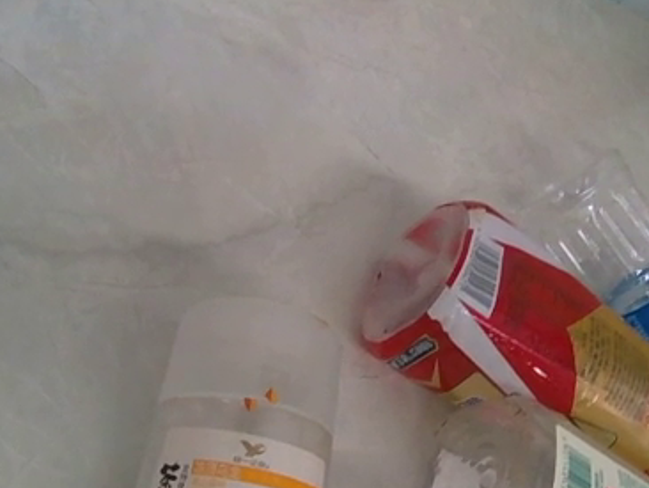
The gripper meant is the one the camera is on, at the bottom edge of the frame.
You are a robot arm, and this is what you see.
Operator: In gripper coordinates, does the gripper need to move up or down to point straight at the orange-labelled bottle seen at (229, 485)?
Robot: Go down.
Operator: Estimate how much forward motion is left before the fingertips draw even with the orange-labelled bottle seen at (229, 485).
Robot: Still 6.6 centimeters.
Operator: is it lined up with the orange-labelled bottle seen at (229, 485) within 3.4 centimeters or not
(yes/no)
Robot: no
